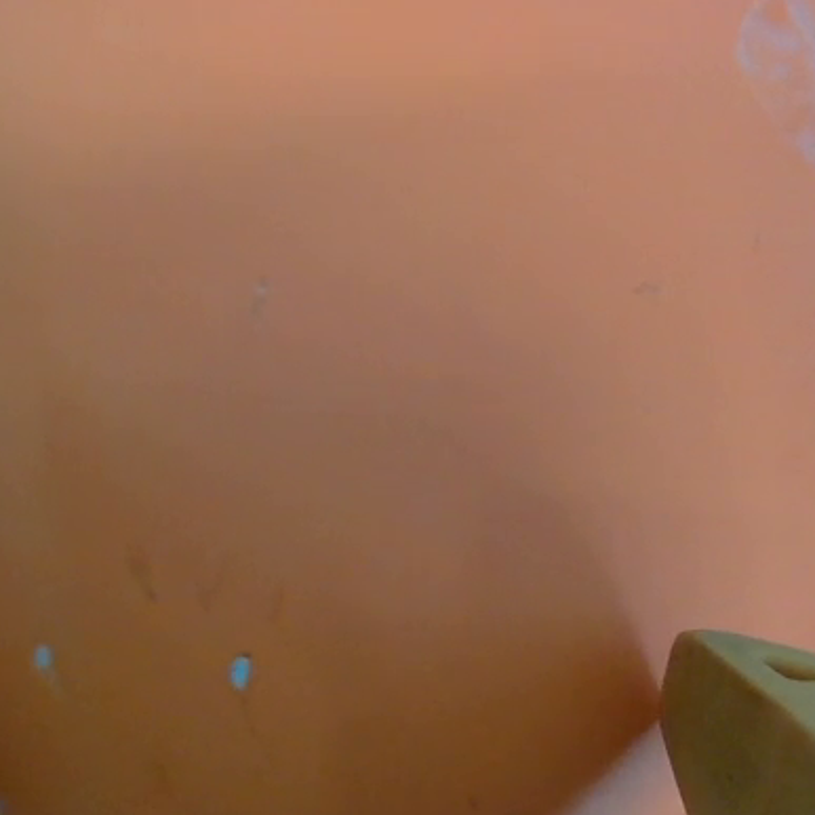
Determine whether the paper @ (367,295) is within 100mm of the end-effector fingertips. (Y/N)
Y
